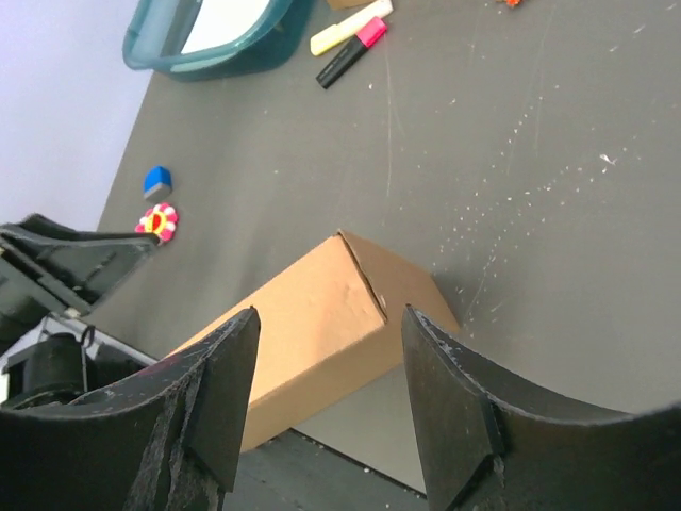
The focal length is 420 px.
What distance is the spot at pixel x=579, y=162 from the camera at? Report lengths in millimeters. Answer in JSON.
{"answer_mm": 356}
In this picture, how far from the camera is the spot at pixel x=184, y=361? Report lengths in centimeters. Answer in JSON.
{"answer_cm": 9.4}
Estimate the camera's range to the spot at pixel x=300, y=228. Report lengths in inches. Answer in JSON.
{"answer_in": 19.8}
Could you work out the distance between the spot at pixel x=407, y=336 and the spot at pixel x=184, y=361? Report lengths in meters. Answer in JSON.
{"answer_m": 0.073}
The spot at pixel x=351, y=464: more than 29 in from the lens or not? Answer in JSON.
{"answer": false}
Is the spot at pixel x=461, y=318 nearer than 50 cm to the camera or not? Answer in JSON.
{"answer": true}
